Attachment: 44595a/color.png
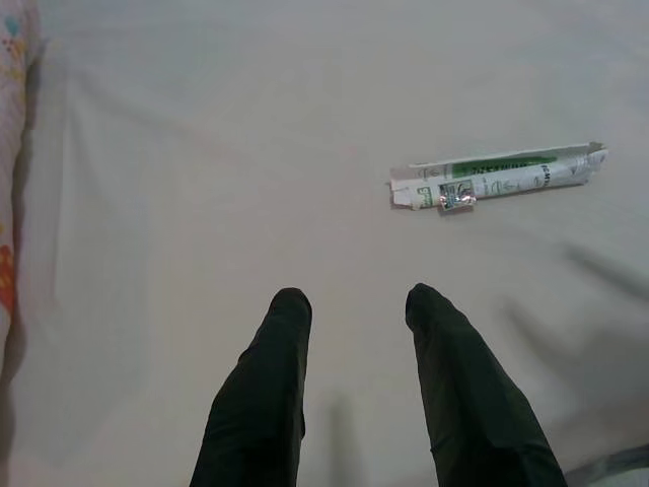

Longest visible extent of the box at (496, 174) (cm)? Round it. 14
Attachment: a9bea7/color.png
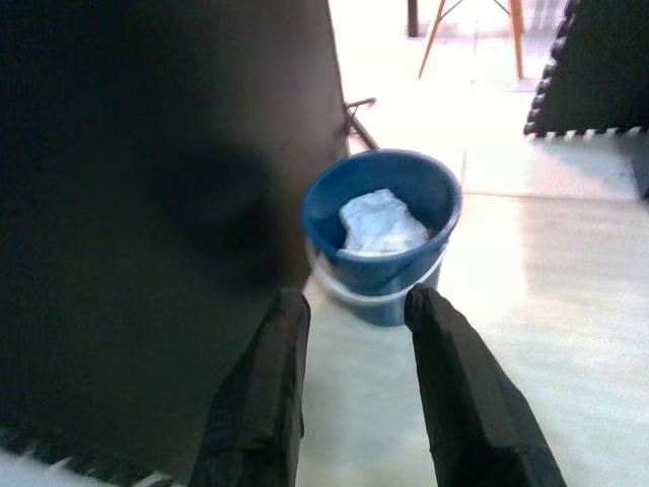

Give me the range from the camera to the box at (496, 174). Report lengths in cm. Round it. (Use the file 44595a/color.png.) 28
